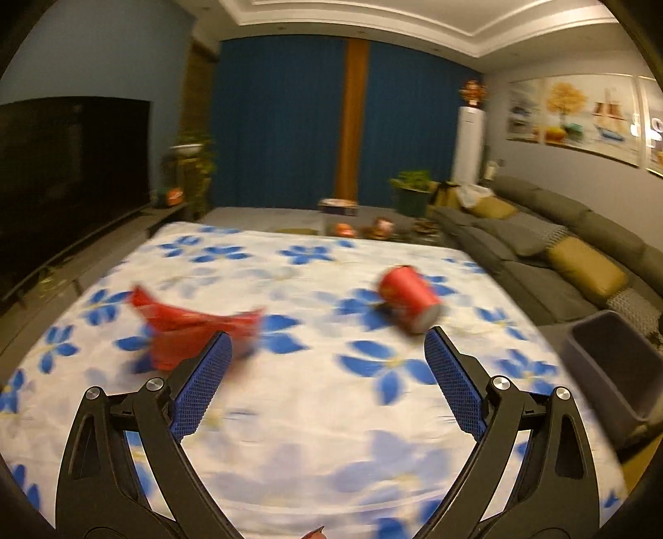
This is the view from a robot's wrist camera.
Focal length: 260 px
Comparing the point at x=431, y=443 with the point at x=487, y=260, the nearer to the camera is the point at x=431, y=443.
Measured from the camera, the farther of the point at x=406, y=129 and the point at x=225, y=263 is the point at x=406, y=129.
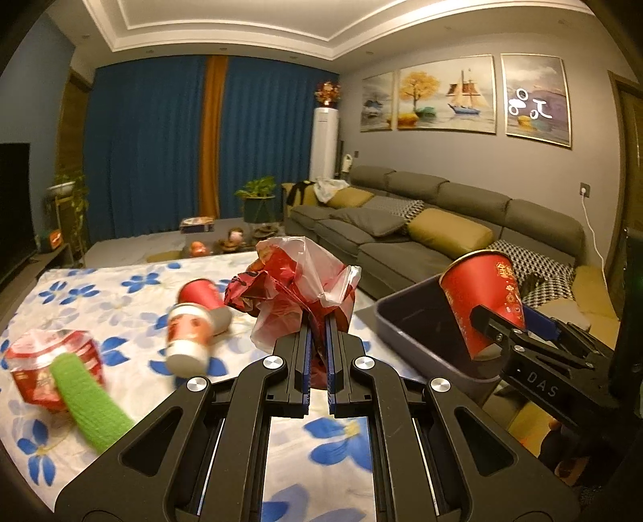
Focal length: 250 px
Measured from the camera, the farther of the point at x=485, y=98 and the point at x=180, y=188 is the point at x=180, y=188.
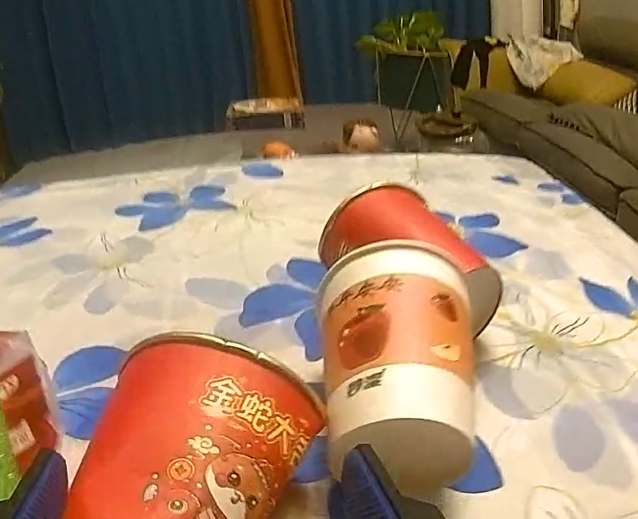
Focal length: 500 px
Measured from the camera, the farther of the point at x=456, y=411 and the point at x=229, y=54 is the point at x=229, y=54.
